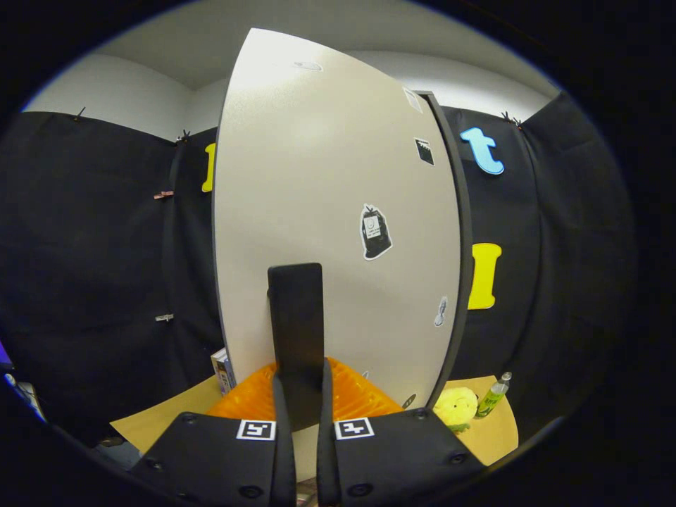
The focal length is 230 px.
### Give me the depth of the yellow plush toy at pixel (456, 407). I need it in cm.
46.9

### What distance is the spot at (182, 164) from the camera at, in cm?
91.4

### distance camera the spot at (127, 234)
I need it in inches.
27.1

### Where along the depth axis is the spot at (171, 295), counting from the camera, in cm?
85.2

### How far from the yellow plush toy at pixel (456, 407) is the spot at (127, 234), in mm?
1452

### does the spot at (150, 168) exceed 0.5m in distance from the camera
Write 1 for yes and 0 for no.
1

